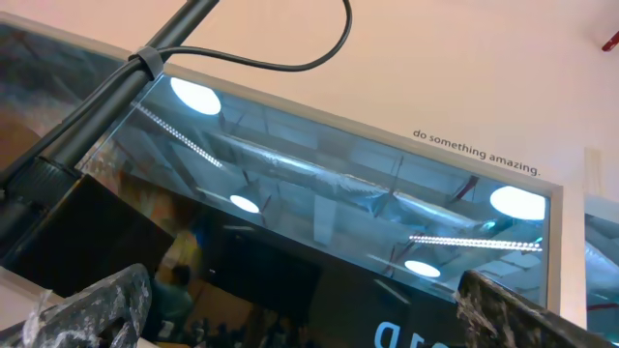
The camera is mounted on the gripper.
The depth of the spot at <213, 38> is 61.1 centimetres.
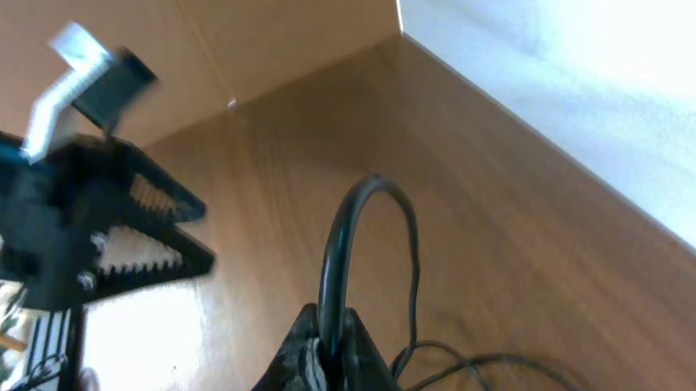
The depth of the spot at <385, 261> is 50.7 centimetres.
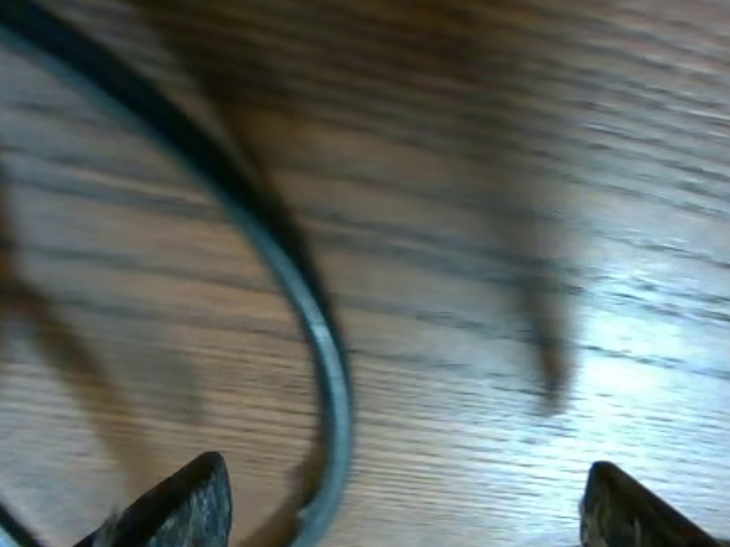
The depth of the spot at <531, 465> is 10.9 centimetres.
